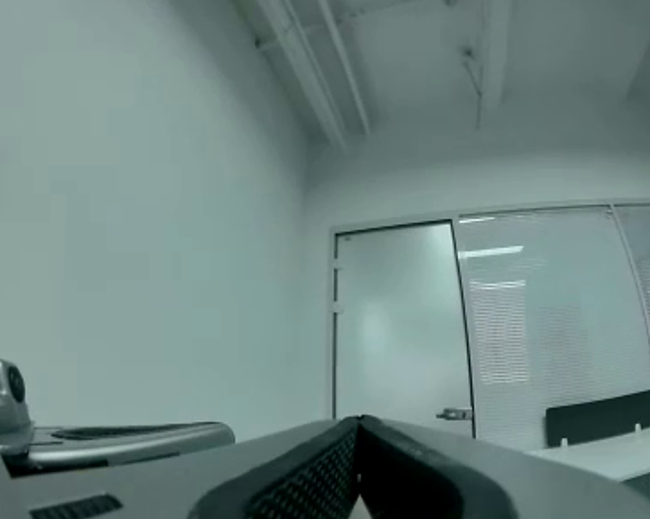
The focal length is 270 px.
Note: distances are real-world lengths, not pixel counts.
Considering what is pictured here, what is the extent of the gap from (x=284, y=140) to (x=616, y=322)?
2.832m

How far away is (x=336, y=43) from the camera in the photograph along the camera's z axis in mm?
1706

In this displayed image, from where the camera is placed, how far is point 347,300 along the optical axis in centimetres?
194.3

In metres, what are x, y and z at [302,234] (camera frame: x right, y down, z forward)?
(-0.186, -0.207, 2.246)

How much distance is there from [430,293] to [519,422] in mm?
1030

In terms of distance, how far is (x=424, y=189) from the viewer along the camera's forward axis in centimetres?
204.0

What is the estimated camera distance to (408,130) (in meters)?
2.337

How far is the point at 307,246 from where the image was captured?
2209mm

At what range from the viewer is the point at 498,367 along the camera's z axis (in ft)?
4.577

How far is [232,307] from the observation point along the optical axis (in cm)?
137.4

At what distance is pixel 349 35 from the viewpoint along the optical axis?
73.17 inches

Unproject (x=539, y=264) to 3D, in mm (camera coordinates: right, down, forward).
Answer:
(1464, 15, 1518)

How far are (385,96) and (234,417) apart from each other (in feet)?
9.057

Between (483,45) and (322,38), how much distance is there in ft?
4.186

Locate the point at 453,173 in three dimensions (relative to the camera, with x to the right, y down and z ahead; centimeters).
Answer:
(102.1, -71.8, 200.5)

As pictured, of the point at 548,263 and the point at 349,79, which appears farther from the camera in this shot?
the point at 349,79

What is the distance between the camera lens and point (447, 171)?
203.2 centimetres

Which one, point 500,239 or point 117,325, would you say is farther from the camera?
point 500,239

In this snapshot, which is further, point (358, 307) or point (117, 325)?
point (358, 307)

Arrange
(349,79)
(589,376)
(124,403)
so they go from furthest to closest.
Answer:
(349,79), (589,376), (124,403)

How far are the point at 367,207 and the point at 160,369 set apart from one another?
1775mm

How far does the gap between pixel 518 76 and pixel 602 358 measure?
2537 millimetres

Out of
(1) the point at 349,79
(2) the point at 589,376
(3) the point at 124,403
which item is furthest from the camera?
(1) the point at 349,79
